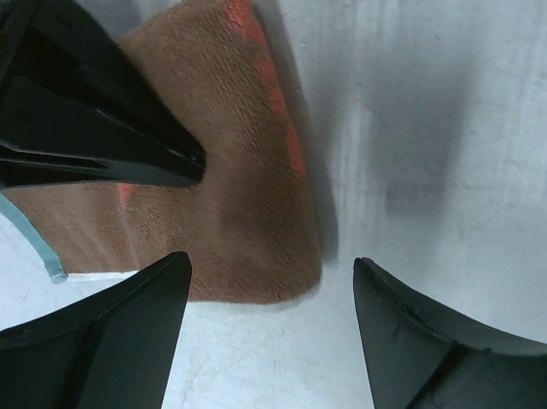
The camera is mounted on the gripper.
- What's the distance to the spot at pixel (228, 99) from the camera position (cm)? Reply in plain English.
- The photo places the spot at pixel (228, 99) at a depth of 15.9cm.
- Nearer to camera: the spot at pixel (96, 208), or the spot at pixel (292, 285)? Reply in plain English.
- Measured from the camera, the closer of the spot at pixel (96, 208) and the spot at pixel (292, 285) is the spot at pixel (292, 285).
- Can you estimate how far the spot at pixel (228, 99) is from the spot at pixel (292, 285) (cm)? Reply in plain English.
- The straight-line distance between the spot at pixel (292, 285) and the spot at pixel (228, 99) is 9.2cm.
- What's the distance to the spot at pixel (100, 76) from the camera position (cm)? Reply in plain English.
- The camera depth at the spot at pixel (100, 76) is 14.6cm.
